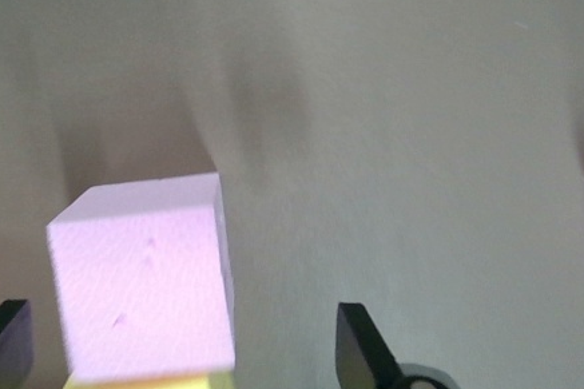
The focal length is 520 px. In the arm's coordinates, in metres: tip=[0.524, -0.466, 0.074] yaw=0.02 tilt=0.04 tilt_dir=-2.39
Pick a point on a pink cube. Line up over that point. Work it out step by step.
Pink cube: pixel (143, 273)
Where the gripper would land: (184, 331)
Offset right in the image: about -0.013 m
Offset up in the image: about 0.019 m
Image right, in the arm's axes = (cos(yaw), sin(yaw)) = (cos(0.02), sin(0.02)) = (1.000, 0.020)
Image up, in the arm's axes = (-sin(yaw), cos(yaw)) = (-0.020, 1.000)
Move = offset right * image right + offset up * image up = -0.013 * (1.000, 0.020) + 0.019 * (-0.020, 1.000) = (-0.013, 0.019) m
Target = tip + move = (0.524, -0.466) + (-0.013, 0.019) = (0.511, -0.447) m
Distance to move = sqrt((-0.013)^2 + 0.019^2) = 0.023 m
Lined up before the move (within 0.02 m)? 0.023 >= 0.02, so no
